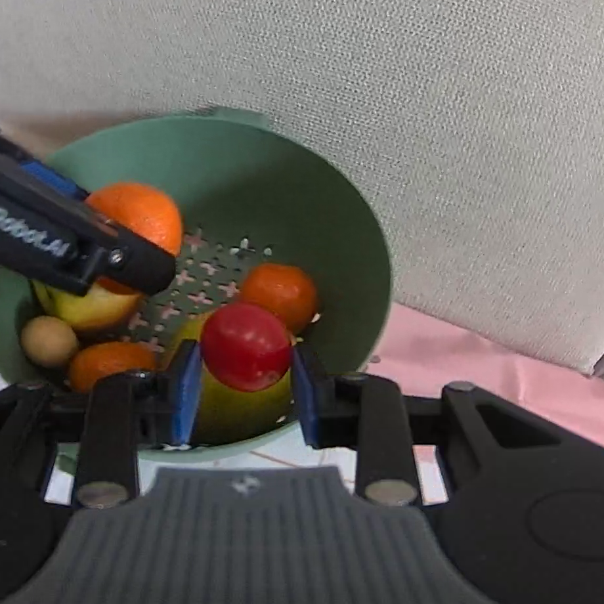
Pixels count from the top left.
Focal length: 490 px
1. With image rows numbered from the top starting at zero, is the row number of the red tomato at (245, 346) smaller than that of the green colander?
no
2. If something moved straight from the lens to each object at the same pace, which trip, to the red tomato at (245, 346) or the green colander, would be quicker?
the red tomato
